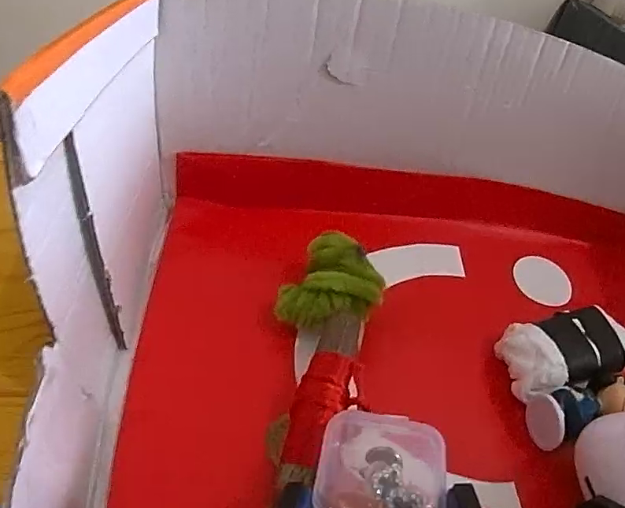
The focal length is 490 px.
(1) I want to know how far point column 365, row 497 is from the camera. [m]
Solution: 0.112 metres
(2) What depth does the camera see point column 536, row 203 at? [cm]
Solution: 23.3 centimetres
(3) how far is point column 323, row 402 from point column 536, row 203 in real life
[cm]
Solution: 16.1 centimetres
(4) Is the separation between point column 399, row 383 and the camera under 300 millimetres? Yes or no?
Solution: yes
